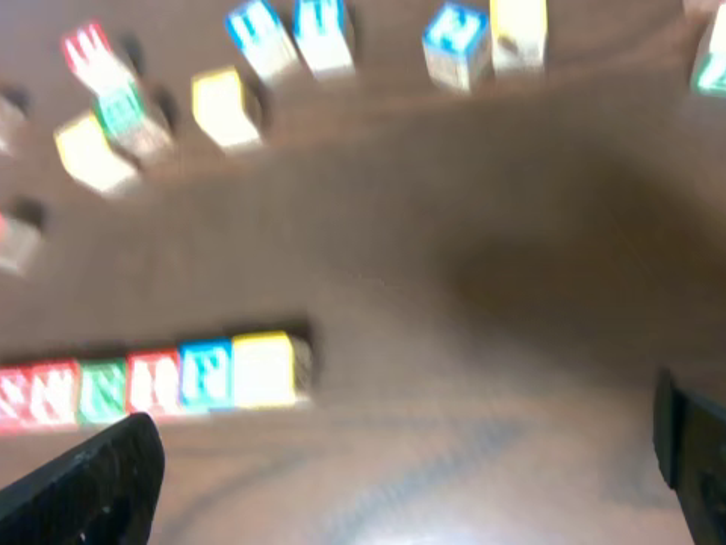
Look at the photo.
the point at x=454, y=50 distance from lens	26.7 centimeters
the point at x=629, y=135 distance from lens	26.0 centimeters
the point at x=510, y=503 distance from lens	22.4 centimeters
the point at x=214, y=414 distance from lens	27.6 centimeters
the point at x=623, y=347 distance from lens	23.0 centimeters
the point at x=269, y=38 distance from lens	30.8 centimeters
